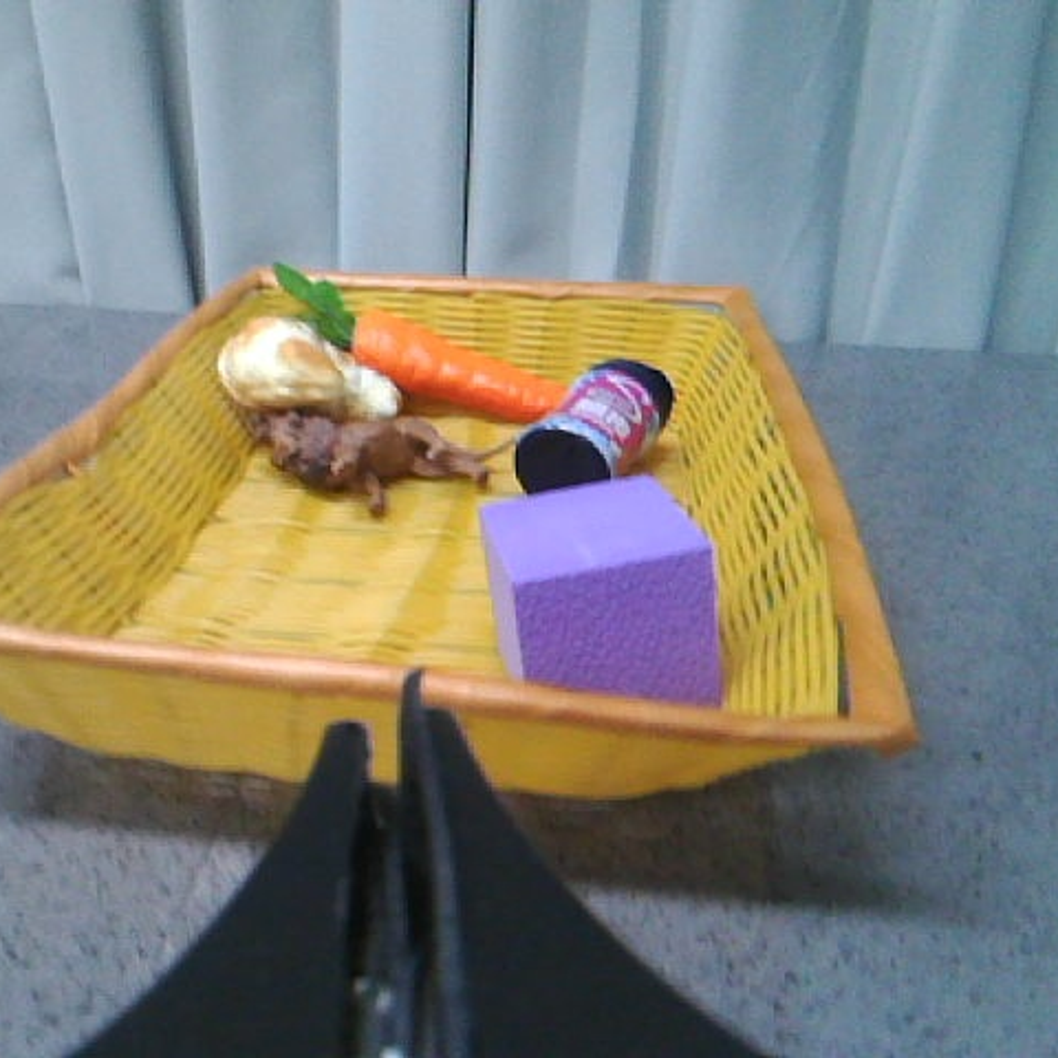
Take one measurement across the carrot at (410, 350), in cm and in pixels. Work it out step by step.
True span ≈ 3.5 cm
Edges: (396, 384), (422, 326)
Apparent span = √((422 - 396)² + (384 - 326)²) = 64 px
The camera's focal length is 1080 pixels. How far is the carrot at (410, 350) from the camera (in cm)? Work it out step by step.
Depth = focal length · true span / apparent span = 1080 · 3.5 / 64 = 59.1 cm
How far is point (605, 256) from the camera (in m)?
0.718
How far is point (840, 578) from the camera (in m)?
0.324
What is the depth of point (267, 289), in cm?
60.7
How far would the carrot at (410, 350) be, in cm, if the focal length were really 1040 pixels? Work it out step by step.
Depth = focal length · true span / apparent span = 1040 · 3.5 / 64 = 56.9 cm
